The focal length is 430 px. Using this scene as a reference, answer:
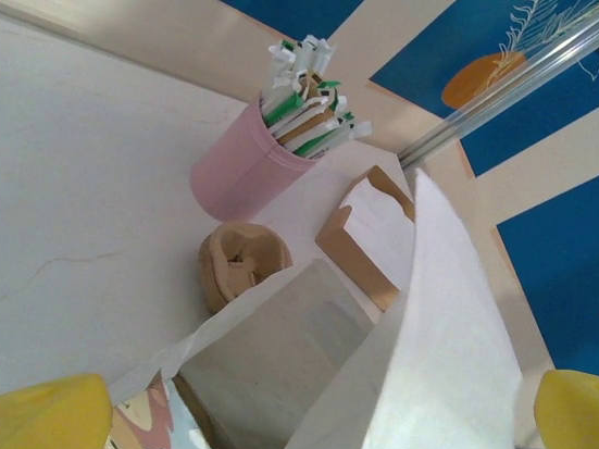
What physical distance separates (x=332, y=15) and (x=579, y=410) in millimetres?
631

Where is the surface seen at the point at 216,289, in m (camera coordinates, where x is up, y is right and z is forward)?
(-0.066, -0.083, 0.434)

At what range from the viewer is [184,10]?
1.838 feet

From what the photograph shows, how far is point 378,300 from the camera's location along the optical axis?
2.214 feet

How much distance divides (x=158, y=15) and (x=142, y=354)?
1.382 ft

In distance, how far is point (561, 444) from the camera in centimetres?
8.2

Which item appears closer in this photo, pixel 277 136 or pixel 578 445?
pixel 578 445

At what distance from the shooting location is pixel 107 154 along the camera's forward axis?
0.498m

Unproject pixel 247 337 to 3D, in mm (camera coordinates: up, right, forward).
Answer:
(-82, -38, 310)

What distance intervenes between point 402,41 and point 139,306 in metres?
0.557

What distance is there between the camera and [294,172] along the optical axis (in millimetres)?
486

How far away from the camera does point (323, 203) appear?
2.348 ft

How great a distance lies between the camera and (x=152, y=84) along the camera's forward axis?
0.595 metres

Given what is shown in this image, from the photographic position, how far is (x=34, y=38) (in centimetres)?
50.9

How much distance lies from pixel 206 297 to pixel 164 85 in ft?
1.020

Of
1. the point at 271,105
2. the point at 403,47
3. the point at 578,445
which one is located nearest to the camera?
the point at 578,445

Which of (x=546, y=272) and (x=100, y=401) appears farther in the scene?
(x=546, y=272)

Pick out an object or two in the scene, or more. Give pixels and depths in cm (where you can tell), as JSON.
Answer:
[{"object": "pink cup", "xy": [254, 170], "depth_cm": 48.5}, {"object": "bag wall", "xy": [445, 387]}]
